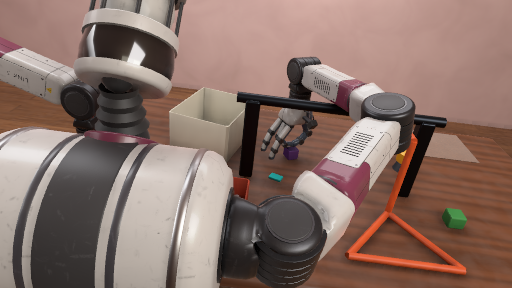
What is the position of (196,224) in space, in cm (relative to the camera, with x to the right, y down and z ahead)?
(-6.4, 8.7, 39.1)

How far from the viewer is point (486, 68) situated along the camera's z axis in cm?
320.4

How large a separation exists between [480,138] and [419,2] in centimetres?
206.6

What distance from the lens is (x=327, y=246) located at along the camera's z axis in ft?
1.64

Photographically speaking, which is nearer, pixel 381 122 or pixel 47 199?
pixel 47 199

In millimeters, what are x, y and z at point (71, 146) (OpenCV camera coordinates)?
(-225, 3, 444)

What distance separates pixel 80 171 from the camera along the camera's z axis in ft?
1.34

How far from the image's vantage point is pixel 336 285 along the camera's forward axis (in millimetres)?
693

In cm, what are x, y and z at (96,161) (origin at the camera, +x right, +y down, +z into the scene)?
(-18.5, 2.0, 42.1)

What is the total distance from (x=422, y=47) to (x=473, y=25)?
0.42m

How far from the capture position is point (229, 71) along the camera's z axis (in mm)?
3397

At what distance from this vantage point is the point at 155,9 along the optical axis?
0.47 m

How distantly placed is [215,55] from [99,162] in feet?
9.96

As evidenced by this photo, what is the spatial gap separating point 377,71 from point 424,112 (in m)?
0.63

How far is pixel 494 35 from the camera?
10.057 feet

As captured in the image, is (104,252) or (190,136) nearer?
(104,252)

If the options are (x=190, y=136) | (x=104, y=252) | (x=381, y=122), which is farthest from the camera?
(x=190, y=136)

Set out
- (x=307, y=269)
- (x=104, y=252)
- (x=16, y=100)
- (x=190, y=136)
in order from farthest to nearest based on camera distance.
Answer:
(x=16, y=100), (x=190, y=136), (x=307, y=269), (x=104, y=252)

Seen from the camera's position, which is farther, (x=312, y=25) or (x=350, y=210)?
(x=312, y=25)

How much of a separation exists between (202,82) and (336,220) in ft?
10.27

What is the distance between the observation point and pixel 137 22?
43.6cm

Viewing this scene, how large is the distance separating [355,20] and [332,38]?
0.773 feet

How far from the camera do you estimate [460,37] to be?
10.151 ft
